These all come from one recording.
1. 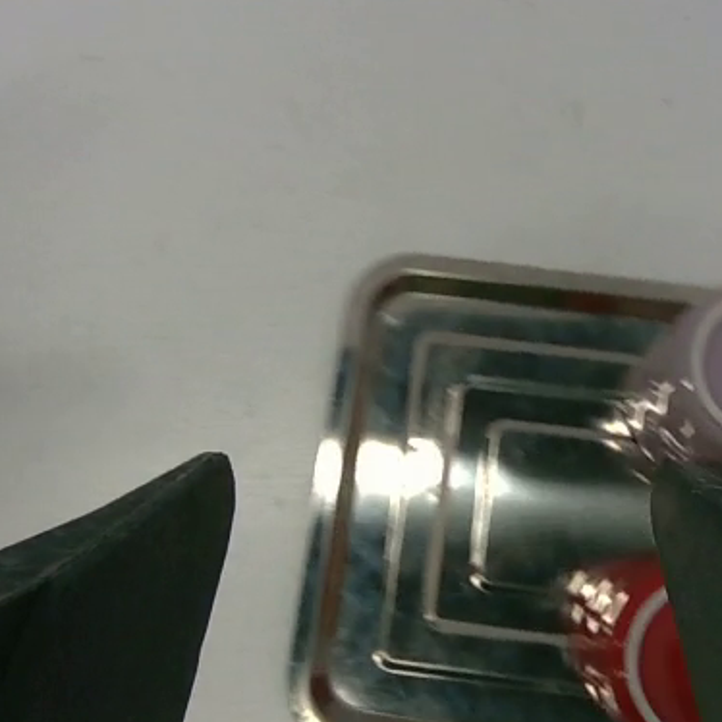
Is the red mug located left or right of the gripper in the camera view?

Right

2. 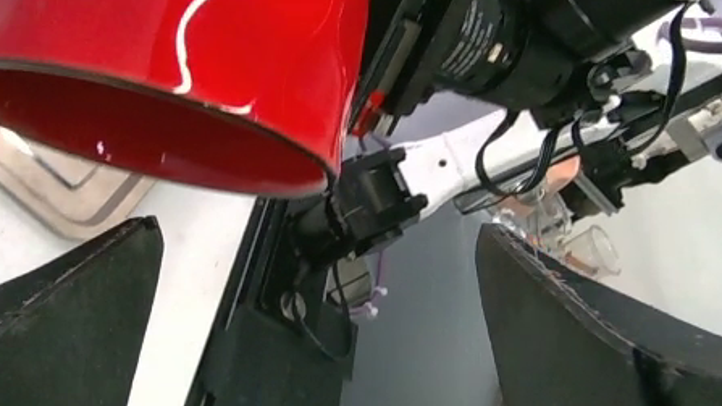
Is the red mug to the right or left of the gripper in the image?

Left

